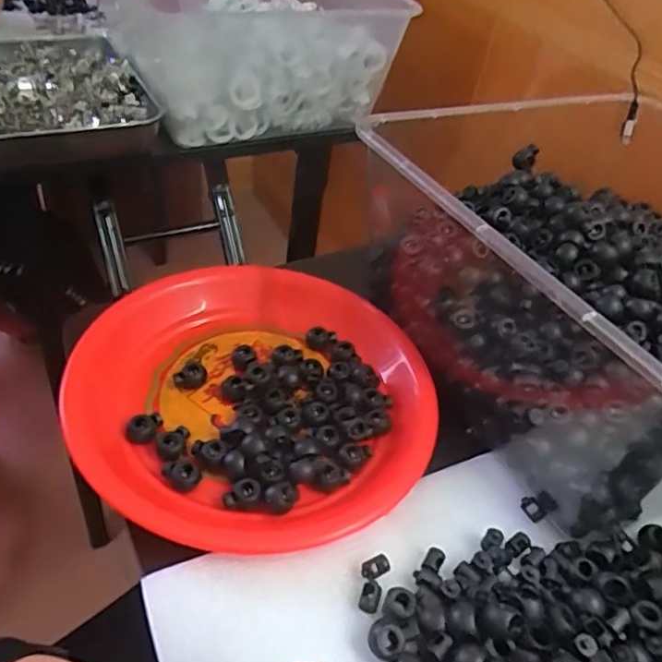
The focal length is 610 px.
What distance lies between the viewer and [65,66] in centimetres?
68.8

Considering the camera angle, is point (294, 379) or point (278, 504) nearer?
point (278, 504)

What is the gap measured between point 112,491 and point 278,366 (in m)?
0.141

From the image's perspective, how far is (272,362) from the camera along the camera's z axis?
0.423 m

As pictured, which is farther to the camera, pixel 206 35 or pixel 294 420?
pixel 206 35

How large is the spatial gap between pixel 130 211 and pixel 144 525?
847 millimetres

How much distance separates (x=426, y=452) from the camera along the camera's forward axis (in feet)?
1.227

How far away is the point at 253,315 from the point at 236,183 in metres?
1.599

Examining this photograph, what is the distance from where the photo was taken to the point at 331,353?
45.1 cm

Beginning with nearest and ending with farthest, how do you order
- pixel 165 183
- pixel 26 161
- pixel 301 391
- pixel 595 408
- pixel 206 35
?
pixel 595 408 → pixel 301 391 → pixel 26 161 → pixel 206 35 → pixel 165 183

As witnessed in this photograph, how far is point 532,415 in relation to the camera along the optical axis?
35.5 cm

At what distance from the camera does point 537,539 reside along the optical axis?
34.8 centimetres

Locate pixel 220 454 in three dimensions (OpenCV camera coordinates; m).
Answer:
(-0.066, 0.073, 0.362)

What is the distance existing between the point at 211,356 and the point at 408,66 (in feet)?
2.729

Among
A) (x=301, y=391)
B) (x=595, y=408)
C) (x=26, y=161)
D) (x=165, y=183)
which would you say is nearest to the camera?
(x=595, y=408)

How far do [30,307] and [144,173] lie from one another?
31.7cm

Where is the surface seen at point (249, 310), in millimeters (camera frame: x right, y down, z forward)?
(-63, -16, 470)

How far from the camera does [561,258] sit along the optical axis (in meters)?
0.404

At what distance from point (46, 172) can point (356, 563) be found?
0.505 m

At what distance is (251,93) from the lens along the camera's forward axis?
26.00 inches

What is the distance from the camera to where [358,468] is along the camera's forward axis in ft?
1.231

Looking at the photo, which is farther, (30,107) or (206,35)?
(206,35)

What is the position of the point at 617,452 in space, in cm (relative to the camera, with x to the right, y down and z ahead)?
(16.2, 6.9, 35.2)
